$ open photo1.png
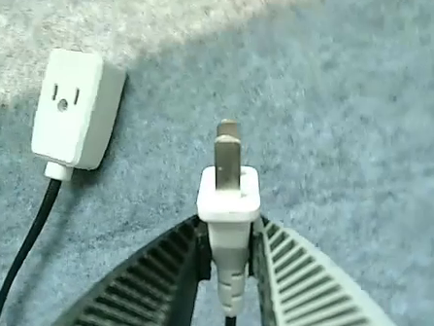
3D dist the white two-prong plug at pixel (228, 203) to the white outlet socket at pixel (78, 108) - 10.9 cm
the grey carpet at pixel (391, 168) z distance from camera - 16.1 cm
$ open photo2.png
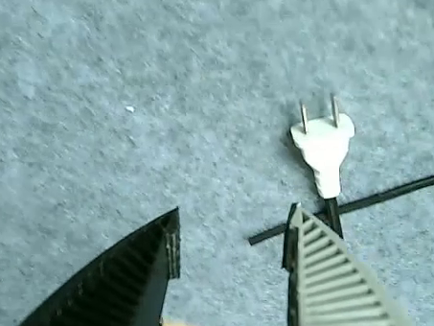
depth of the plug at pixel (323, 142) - 17.9 cm
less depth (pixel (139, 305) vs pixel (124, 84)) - pixel (139, 305)
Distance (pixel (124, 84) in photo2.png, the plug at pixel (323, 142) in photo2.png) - 8.6 cm
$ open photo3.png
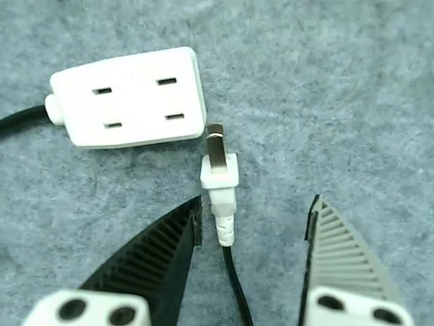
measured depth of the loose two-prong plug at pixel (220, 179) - 12.1 cm
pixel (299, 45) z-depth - 13.1 cm
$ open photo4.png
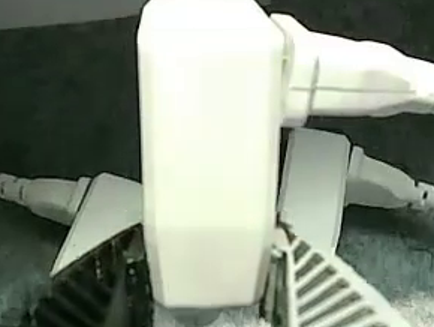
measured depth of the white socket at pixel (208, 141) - 11.6 cm
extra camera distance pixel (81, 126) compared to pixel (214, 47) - 17.0 cm
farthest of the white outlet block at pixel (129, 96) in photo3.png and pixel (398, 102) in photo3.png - pixel (398, 102) in photo3.png
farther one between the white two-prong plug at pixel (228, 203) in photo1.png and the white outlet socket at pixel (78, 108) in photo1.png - the white outlet socket
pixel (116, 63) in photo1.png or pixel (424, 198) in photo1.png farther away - pixel (116, 63) in photo1.png
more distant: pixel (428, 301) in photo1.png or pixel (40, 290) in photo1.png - pixel (40, 290) in photo1.png
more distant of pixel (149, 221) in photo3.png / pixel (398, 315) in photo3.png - pixel (149, 221) in photo3.png
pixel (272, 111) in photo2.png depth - 18.4 cm
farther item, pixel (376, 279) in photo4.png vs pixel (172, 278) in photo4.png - pixel (376, 279) in photo4.png
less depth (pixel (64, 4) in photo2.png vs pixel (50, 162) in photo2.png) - pixel (64, 4) in photo2.png
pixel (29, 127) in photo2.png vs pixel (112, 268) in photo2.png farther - pixel (29, 127) in photo2.png
